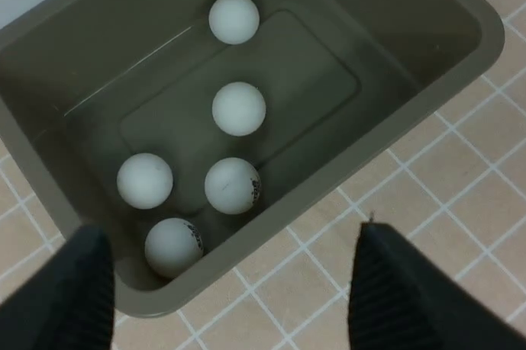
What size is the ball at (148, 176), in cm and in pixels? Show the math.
Real size ≈ 3.9 cm
Endpoints: (124, 200), (164, 161)
Size in pixels = √((164 - 124)² + (200 - 161)²) = 56 px
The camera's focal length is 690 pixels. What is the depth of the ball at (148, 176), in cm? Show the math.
Distance from the camera = focal length · real size / size in pixels = 690 · 3.9 / 56 = 48.1 cm
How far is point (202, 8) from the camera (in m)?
0.569
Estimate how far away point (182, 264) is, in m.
0.452
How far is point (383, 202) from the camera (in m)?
0.493
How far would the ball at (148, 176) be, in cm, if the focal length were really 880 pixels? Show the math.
Distance from the camera = focal length · real size / size in pixels = 880 · 3.9 / 56 = 61.3 cm
